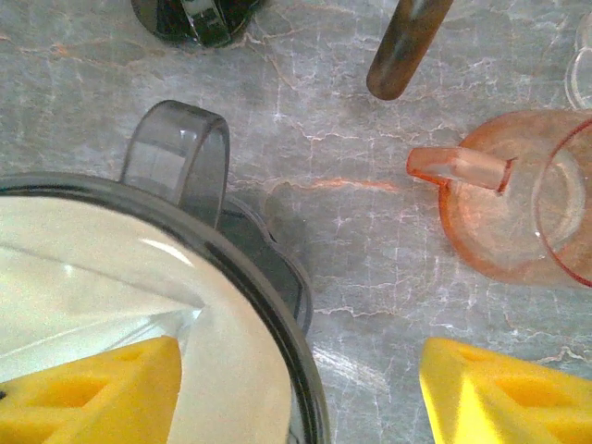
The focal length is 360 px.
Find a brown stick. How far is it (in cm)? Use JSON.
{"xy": [404, 46], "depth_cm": 16.4}
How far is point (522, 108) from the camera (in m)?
0.225
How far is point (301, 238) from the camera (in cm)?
23.7
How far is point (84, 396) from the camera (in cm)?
7.2
